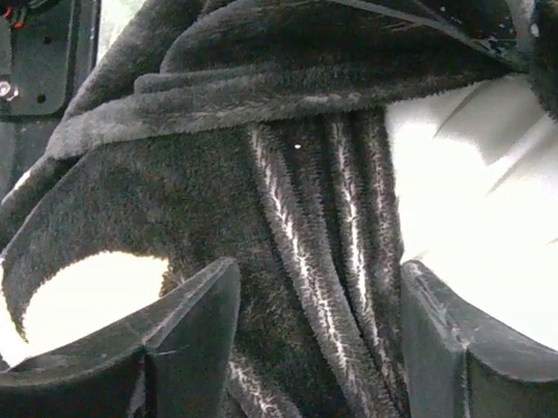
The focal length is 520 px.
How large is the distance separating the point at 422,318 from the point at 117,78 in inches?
6.78

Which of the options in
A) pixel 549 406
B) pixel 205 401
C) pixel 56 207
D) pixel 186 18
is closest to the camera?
pixel 549 406

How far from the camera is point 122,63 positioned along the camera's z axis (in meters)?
0.223

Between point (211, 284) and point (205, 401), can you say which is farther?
point (211, 284)

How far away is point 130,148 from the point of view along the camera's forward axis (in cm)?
17.8

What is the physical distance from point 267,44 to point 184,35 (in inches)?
1.46

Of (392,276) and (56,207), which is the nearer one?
(392,276)

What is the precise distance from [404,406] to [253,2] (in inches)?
5.26

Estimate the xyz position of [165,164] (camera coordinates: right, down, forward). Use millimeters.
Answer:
(-35, -14, 169)

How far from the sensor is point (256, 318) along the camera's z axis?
145 millimetres

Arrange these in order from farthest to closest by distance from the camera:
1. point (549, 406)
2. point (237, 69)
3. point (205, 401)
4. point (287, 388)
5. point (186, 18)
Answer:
point (186, 18) → point (237, 69) → point (287, 388) → point (205, 401) → point (549, 406)

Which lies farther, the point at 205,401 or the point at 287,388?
the point at 287,388

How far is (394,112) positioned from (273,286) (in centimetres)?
6.0

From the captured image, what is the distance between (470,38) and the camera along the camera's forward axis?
124mm

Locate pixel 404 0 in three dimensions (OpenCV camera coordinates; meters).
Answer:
(0.031, -0.051, 0.123)

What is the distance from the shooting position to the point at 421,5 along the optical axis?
123 millimetres

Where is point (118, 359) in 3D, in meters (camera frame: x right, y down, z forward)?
(-0.024, 0.022, 0.080)

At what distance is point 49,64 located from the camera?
1.145 feet

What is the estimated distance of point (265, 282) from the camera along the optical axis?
14.7 cm

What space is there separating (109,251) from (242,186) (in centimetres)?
5.1

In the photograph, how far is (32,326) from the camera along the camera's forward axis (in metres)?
0.186

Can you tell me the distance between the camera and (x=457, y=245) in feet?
0.406

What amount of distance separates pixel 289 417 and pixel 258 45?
0.113 meters
